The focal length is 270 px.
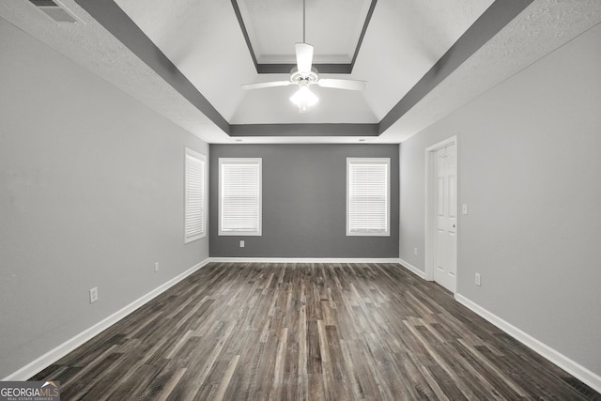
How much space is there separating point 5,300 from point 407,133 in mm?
5264

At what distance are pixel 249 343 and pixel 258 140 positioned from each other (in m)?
3.86

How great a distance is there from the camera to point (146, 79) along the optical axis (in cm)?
265

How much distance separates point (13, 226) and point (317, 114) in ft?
13.8

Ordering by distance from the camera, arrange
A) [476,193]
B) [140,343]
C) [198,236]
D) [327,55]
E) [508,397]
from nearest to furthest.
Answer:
[508,397], [140,343], [476,193], [327,55], [198,236]

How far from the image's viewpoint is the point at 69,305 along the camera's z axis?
2262 millimetres

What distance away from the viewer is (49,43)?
2.04 meters

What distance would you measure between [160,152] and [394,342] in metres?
3.63

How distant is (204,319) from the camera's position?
288 cm

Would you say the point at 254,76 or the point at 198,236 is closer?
the point at 254,76

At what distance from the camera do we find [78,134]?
2.36 metres

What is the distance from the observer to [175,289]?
3852 millimetres

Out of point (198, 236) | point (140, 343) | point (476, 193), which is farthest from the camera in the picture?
point (198, 236)

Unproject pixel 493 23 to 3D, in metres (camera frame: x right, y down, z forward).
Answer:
(1.43, -1.31, 1.97)

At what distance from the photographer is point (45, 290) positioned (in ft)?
6.73

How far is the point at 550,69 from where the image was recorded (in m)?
2.18

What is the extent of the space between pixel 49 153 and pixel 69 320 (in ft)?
4.60

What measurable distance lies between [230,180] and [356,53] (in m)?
3.41

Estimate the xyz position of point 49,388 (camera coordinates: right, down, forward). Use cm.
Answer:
(-168, 125, 178)

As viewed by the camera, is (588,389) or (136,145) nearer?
(588,389)

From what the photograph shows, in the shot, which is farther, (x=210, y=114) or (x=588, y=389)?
(x=210, y=114)

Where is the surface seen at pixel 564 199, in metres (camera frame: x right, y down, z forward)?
(2.06, -0.01, 2.08)

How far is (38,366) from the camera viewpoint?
6.44ft
